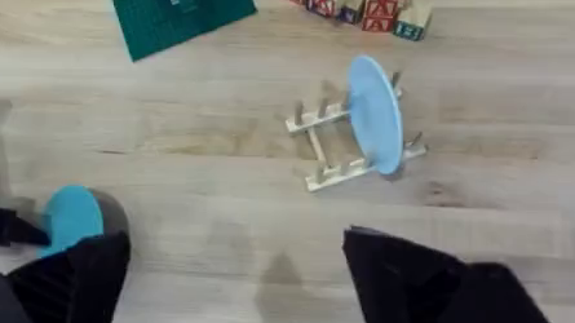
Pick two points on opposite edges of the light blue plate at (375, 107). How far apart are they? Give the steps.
Actual span ≈ 11.2 cm
Opposite edges: (360, 56), (389, 173)
Apparent span = √((389 - 360)² + (173 - 56)²) = 121 px
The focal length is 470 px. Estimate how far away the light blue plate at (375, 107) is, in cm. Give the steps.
Distance = focal length × actual span / apparent span = 470 × 11.2 / 121 = 43.5 cm
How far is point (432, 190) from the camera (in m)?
0.494
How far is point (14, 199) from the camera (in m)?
0.563
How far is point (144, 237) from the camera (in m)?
0.531
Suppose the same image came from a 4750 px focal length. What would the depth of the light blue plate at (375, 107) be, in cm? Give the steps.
Distance = focal length × actual span / apparent span = 4750 × 11.2 / 121 = 439.7 cm
